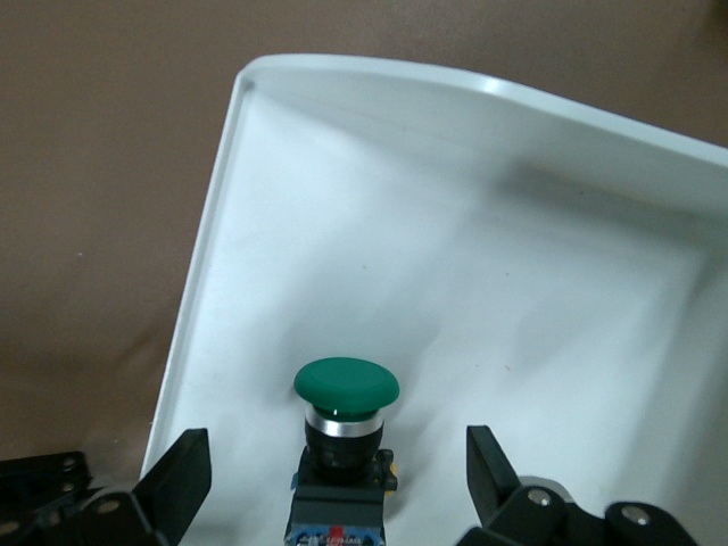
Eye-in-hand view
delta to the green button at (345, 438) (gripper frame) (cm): 0 right, then 2 down, then 3 forward
